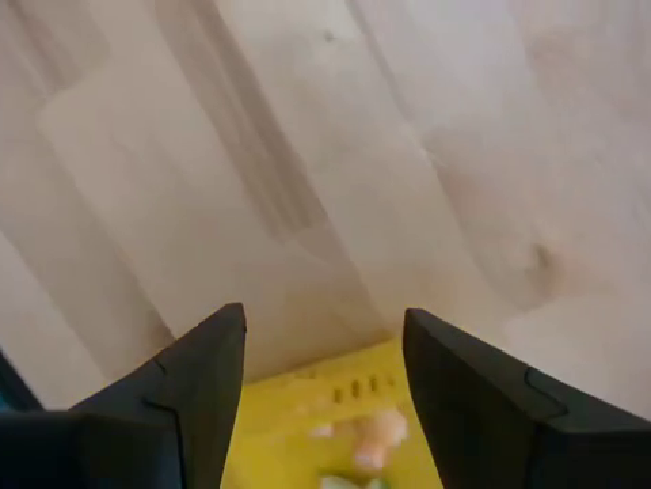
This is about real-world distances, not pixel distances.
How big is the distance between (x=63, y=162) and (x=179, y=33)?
7.5 cm

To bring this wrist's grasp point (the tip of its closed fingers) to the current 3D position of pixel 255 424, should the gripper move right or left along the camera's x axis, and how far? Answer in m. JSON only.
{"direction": "left", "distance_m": 0.029}

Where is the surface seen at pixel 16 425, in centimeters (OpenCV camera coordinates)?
(-2.5, 1.4, 3.3)

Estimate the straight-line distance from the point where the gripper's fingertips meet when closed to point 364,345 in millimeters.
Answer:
99

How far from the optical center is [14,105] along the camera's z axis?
0.18 metres

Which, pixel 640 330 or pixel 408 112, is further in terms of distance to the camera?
pixel 640 330

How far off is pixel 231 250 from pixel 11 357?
132mm

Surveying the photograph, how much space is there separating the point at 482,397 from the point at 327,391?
109mm

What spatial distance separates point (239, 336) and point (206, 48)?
0.419 ft

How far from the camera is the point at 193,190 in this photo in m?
0.18

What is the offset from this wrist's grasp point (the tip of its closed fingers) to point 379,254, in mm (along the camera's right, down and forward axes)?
(21, -15, 82)

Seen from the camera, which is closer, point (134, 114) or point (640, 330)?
point (134, 114)

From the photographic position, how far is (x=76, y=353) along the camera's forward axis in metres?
0.21

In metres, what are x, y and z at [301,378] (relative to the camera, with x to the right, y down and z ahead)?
(-0.011, 0.060, 0.197)

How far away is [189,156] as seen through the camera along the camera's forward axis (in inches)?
7.14

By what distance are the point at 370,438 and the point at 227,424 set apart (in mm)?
149

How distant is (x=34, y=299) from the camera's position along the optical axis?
20.2 centimetres

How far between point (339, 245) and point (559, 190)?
0.09m

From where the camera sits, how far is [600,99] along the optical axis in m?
0.17

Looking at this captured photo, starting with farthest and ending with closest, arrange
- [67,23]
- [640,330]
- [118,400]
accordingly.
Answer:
[640,330], [67,23], [118,400]

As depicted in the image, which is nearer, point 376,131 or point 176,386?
point 176,386

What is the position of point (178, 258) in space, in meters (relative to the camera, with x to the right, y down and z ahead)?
(-0.067, 0.006, 0.194)

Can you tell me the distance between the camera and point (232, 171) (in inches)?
7.20

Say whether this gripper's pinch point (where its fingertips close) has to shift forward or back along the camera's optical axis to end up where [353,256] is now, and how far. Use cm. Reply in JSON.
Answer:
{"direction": "forward", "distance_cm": 8.2}

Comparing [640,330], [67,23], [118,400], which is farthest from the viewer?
[640,330]

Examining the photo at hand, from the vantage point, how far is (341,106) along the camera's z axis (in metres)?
0.17

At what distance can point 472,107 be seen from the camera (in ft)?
0.57
